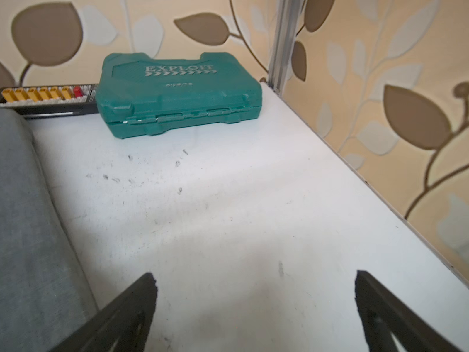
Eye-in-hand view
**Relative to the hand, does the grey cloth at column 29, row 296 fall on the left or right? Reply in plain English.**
Measured against the claw, the grey cloth at column 29, row 296 lies left.

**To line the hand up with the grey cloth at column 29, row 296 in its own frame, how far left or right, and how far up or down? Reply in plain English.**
To center the grey cloth at column 29, row 296 on the tool axis, the gripper moves 16.0cm left and 5.0cm down.

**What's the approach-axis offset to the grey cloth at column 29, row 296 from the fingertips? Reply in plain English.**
The fingertips would draw even with the grey cloth at column 29, row 296 after a forward move of 2.7cm.

